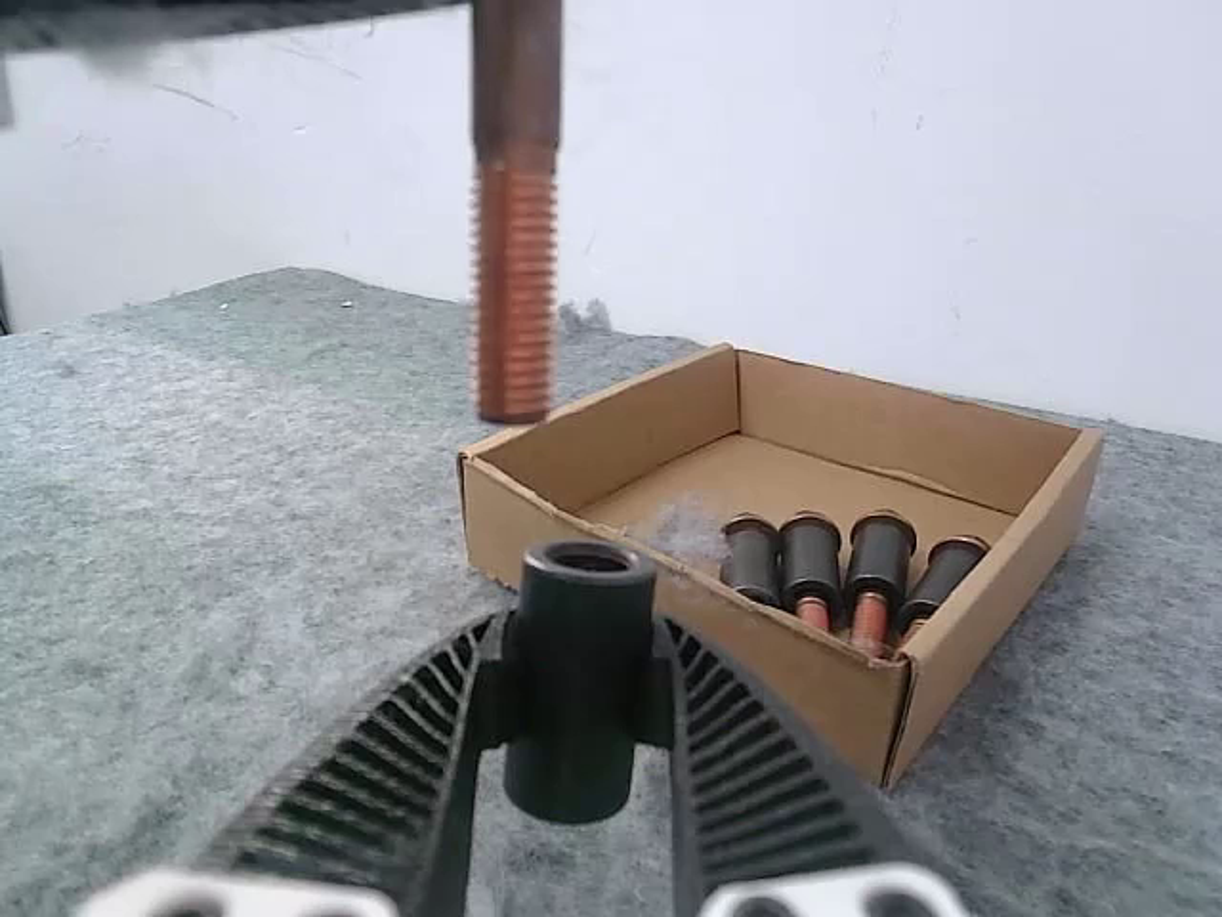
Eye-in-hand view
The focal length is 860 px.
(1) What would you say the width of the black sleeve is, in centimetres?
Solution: 2.0 centimeters
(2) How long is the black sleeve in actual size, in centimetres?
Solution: 3.9 centimeters
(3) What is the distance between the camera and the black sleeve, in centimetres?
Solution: 11.6 centimeters
